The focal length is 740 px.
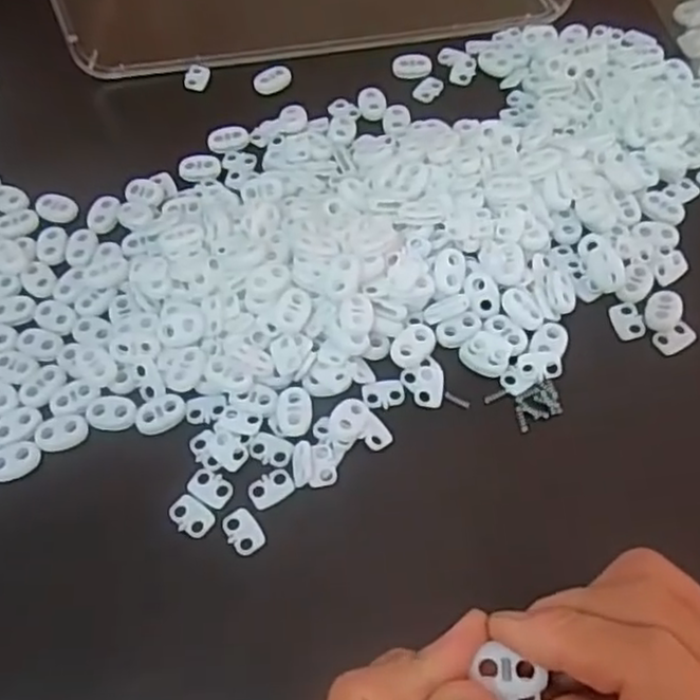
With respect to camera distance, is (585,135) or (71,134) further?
(71,134)

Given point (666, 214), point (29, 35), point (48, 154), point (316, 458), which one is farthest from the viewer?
point (29, 35)

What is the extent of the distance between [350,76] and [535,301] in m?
0.187

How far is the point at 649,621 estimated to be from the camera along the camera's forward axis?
0.189 m

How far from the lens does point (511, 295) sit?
34.0cm

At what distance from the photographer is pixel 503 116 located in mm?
413

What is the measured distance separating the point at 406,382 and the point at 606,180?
0.493 ft

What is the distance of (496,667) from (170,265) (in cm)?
23.0

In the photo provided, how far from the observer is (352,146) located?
1.305ft

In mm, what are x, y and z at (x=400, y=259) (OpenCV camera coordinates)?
(23, -42, 340)

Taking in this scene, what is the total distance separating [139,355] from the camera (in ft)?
1.092

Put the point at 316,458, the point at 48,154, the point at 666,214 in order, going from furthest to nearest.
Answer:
the point at 48,154
the point at 666,214
the point at 316,458

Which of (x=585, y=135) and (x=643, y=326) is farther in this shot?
(x=585, y=135)

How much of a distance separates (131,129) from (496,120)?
0.706 feet

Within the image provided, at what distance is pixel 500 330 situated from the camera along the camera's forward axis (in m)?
0.339

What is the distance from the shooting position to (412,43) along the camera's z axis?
1.455ft

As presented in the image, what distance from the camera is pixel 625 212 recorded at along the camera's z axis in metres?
0.369

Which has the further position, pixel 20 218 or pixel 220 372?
pixel 20 218

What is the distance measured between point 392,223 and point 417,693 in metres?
0.217

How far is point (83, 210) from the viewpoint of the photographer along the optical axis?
39.0 cm

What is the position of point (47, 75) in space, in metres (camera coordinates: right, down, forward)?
(-0.190, -0.172, 0.463)

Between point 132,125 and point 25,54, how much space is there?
9.7 centimetres

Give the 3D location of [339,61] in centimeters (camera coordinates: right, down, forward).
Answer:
(-0.6, -17.3, 44.2)
